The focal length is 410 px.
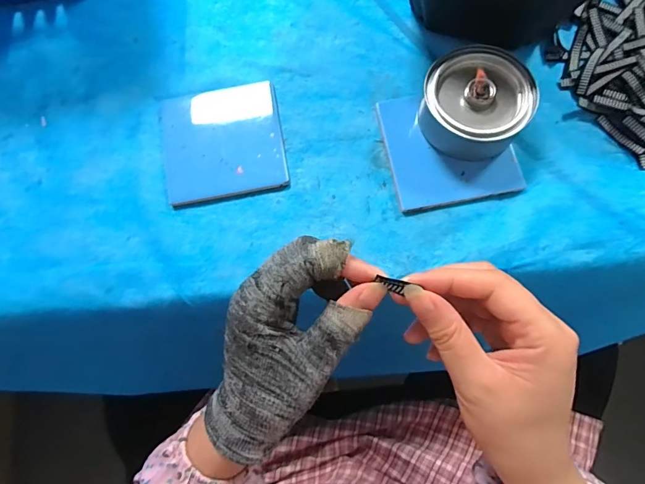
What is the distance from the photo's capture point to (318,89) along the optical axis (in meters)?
0.376

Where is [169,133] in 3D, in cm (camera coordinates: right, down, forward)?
(-13.9, -9.9, 37.5)

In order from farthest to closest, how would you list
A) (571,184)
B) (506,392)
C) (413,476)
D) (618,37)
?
(413,476) → (618,37) → (571,184) → (506,392)

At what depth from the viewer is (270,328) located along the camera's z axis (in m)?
0.221

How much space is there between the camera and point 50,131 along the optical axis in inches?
15.61

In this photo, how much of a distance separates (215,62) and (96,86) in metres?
0.123

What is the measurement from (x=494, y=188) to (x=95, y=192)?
347 millimetres

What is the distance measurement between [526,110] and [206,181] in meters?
0.264

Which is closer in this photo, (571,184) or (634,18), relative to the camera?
(571,184)

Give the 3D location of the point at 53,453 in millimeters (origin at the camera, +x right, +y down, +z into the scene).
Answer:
(-1040, 818, 1591)

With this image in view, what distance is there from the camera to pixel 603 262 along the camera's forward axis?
32.3 cm

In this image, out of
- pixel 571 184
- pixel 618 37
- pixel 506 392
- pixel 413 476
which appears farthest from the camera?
pixel 413 476

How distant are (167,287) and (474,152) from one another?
0.278m

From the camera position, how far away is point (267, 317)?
219 millimetres

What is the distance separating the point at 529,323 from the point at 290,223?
197mm

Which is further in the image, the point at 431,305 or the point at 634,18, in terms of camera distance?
the point at 634,18

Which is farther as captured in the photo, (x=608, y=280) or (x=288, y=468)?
(x=288, y=468)

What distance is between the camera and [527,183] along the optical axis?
1.103ft

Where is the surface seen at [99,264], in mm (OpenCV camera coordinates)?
(-191, 19, 353)

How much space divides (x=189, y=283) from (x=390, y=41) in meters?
0.285

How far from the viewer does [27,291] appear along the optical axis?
354 millimetres

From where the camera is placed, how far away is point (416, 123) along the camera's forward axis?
357mm

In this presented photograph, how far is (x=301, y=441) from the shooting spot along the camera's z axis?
19.28 inches
